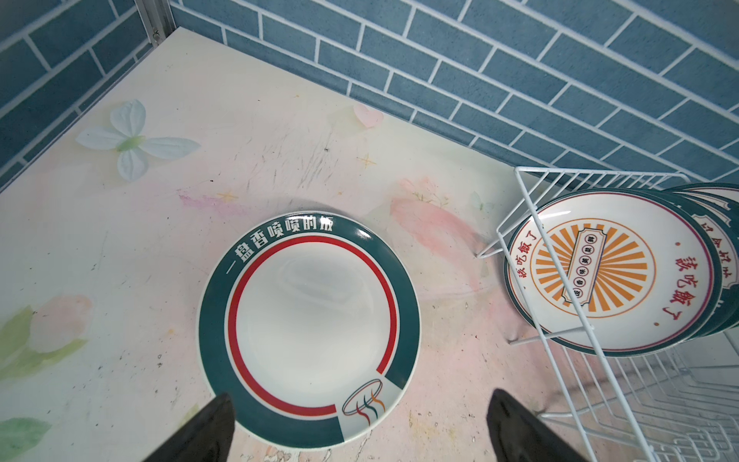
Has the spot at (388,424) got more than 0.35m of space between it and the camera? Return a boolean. False
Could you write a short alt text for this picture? A green-rimmed plate lies on a floral-patterned surface beside a white wire rack holding more plates.
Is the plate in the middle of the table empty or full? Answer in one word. Empty
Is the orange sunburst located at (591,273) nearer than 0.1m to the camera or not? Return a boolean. False
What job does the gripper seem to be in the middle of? Racking or unracking plates
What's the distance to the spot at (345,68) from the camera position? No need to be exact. 0.44m
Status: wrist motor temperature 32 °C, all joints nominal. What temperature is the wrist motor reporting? 32 °C
